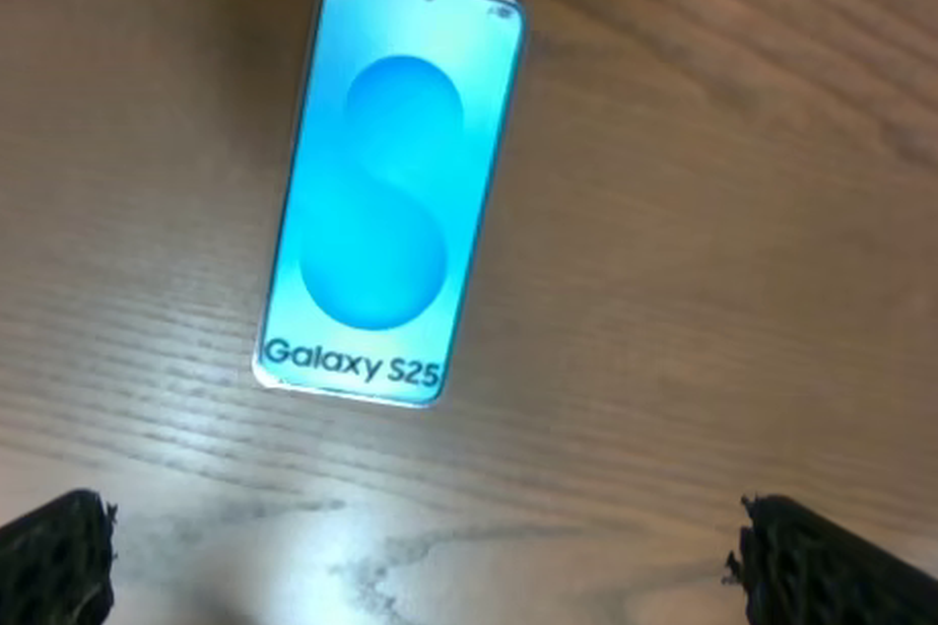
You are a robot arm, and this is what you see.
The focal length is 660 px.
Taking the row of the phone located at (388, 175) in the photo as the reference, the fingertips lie below it.
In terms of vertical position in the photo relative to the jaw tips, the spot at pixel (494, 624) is further down.
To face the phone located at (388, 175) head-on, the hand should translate 1.2 centimetres left and 1.1 centimetres up.
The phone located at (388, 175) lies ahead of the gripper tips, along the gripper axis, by 14.9 centimetres.
